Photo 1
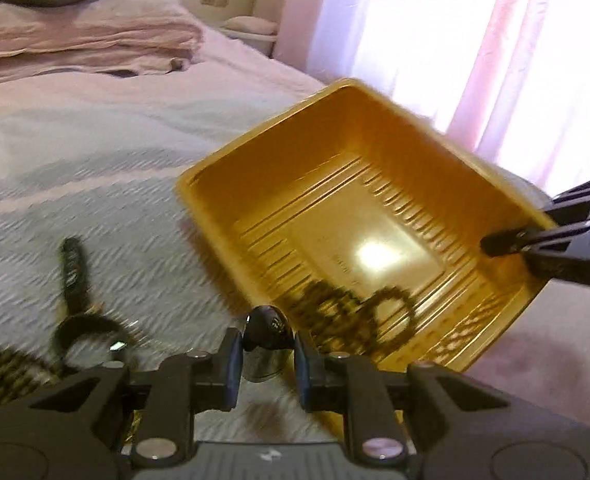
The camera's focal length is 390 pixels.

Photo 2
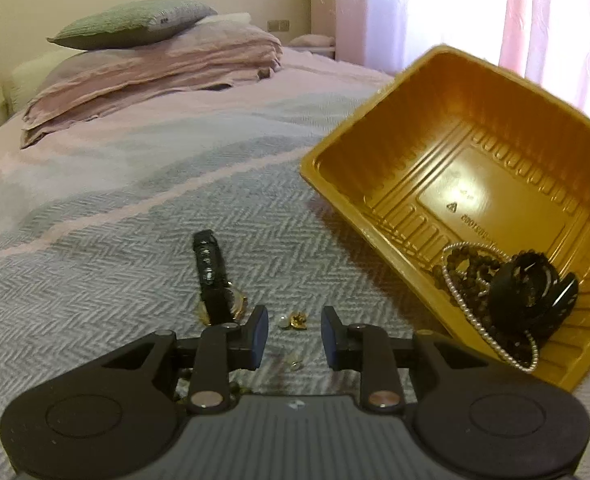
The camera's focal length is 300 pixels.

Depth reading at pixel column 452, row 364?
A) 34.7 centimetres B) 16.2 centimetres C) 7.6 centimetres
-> C
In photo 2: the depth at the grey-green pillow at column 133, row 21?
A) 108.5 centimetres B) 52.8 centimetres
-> B
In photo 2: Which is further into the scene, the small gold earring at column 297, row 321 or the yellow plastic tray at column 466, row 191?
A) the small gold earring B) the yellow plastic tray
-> B
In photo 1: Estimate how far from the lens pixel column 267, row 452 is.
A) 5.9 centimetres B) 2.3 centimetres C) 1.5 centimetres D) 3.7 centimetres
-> A
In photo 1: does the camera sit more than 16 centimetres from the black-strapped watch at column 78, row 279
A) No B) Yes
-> B
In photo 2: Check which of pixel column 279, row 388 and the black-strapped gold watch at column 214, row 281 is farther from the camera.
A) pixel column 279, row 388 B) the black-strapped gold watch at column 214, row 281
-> B
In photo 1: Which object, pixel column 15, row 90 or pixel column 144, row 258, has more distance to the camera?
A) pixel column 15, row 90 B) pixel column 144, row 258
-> A
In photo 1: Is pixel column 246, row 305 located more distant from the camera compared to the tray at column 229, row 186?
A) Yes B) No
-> B
